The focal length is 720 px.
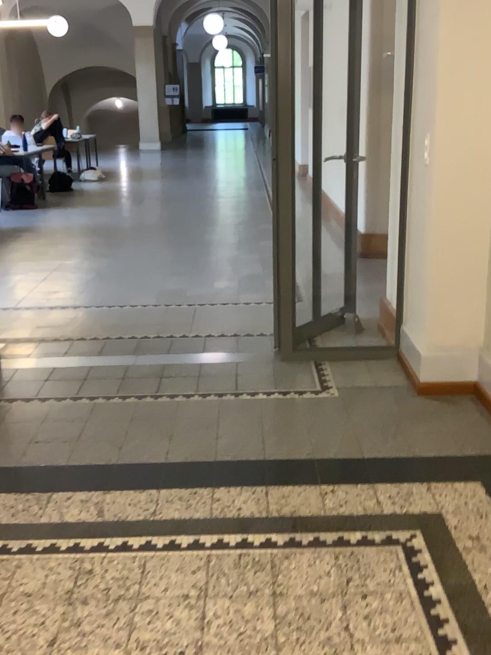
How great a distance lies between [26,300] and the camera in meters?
4.95

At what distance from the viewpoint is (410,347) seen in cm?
376

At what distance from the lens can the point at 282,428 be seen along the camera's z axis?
10.5ft

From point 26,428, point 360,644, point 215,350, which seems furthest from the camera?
point 215,350

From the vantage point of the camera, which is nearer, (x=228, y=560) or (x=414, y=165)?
(x=228, y=560)

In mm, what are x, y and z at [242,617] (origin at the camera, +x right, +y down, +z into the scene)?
(-9, 819, 2107)

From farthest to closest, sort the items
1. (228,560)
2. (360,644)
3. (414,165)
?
(414,165)
(228,560)
(360,644)

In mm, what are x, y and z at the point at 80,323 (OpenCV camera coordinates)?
(-1043, -23, 4579)

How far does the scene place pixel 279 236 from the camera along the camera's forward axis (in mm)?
3834

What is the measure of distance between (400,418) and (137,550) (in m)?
1.39

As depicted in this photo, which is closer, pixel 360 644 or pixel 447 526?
pixel 360 644

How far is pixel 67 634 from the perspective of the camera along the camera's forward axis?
2054 millimetres

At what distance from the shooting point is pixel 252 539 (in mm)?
2451

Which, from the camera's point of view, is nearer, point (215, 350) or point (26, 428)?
point (26, 428)

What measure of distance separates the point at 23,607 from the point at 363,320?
9.36 ft

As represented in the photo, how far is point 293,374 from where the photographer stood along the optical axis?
380 centimetres

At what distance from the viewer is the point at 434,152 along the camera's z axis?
3263mm

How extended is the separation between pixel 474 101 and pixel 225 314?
2173mm

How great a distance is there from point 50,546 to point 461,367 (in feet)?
6.85

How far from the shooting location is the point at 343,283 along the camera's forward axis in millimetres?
4077

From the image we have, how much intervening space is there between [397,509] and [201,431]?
961mm

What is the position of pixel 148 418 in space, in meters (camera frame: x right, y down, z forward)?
(-0.45, 0.41, 3.34)

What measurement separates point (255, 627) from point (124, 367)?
2.08m
